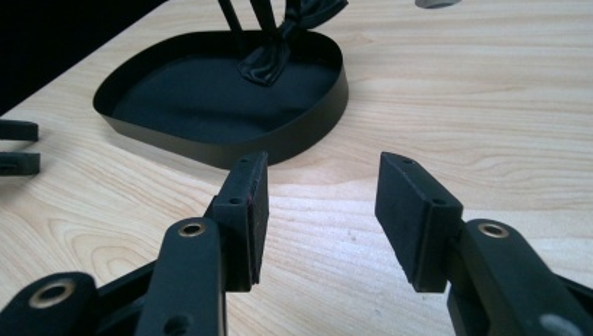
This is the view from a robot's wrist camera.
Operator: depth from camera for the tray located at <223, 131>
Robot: 11.0 inches
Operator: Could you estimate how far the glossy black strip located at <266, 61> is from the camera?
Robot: 9.7 inches
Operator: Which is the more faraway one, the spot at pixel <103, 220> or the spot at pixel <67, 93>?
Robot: the spot at pixel <67, 93>
